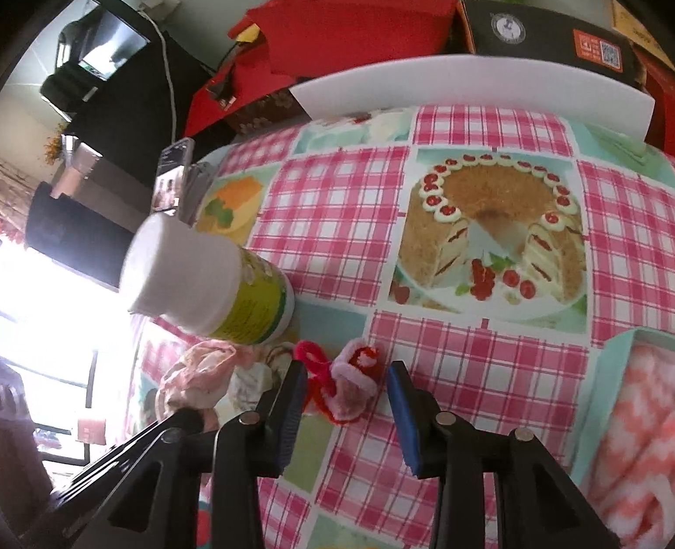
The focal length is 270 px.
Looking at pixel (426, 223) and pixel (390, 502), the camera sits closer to pixel (390, 502).
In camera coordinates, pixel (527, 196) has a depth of 12.8 cm.
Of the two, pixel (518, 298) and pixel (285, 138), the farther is pixel (285, 138).
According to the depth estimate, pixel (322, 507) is 11.2 cm from the camera.
